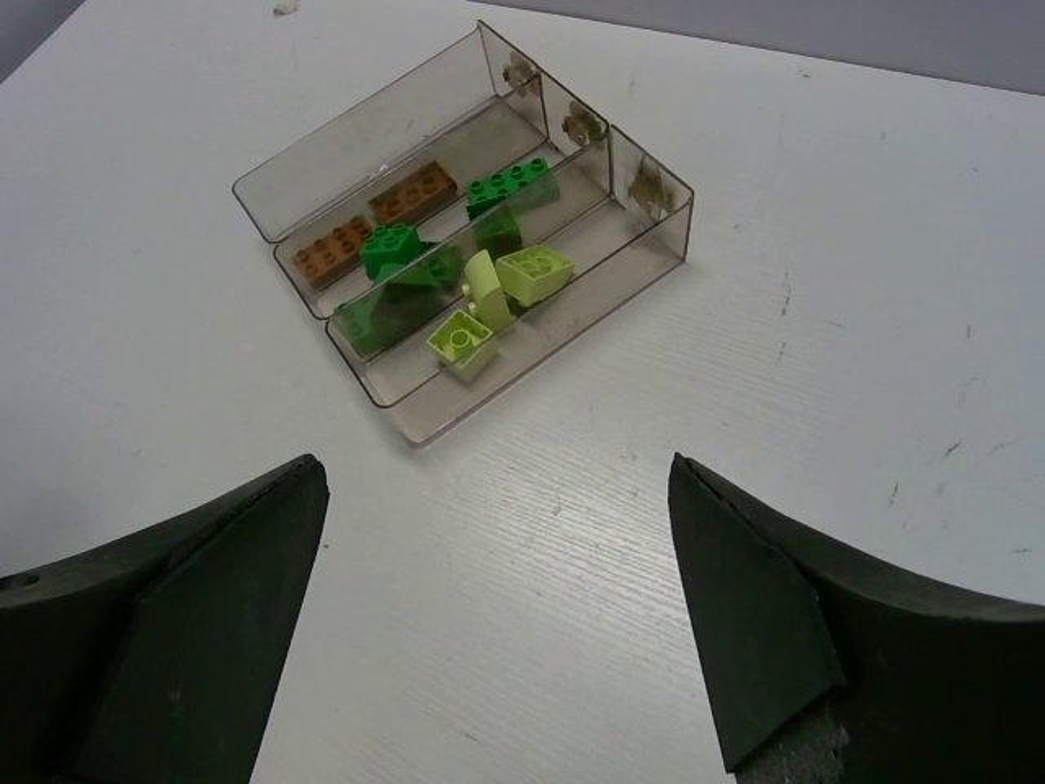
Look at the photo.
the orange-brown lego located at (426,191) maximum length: 64 mm.
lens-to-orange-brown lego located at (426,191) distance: 486 mm.
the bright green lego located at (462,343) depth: 421 mm.
